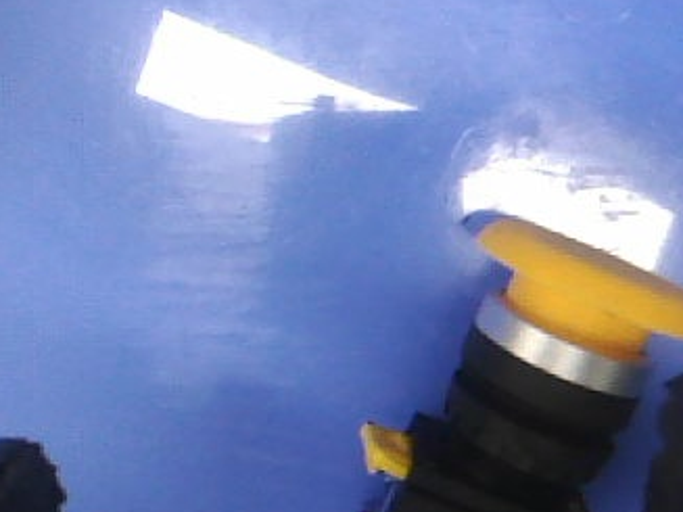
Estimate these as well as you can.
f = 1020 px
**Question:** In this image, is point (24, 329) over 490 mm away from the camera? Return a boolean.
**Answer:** False

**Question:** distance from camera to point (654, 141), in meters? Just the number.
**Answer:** 0.184

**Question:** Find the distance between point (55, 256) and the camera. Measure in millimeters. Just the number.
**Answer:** 195

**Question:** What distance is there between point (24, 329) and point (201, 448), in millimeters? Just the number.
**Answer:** 41

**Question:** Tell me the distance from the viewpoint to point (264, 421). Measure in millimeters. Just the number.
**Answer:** 194

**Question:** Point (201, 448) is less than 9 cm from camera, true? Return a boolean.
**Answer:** False

